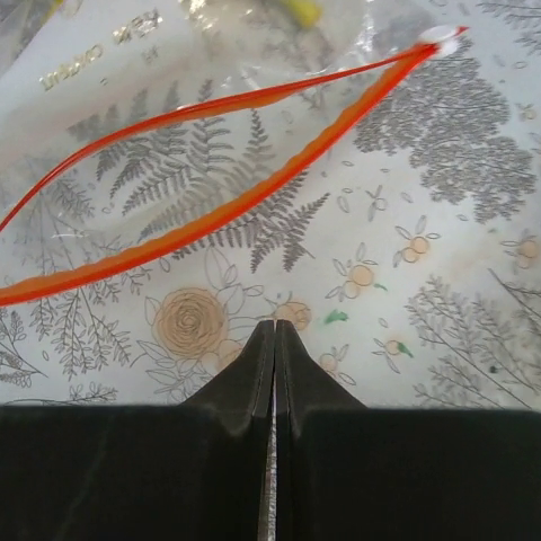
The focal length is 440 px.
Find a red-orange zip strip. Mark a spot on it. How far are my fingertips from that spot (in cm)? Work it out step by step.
Where the fingertips would meet: at (275, 332), depth ≈ 14.9 cm
Red-orange zip strip: at (43, 286), depth ≈ 25.0 cm
Forward = object depth − fingertip depth = 25.0 − 14.9 = 10.1 cm
Right of the fingertips ≈ -13.3 cm
Down from the fingertips ≈ -1.3 cm
Distance = √(forward² + right² + down²) = √(10.1² + (-13.3)² + (-1.3)²) = 16.8 cm
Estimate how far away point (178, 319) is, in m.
0.247
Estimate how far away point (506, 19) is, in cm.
25.4
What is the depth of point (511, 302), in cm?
24.3
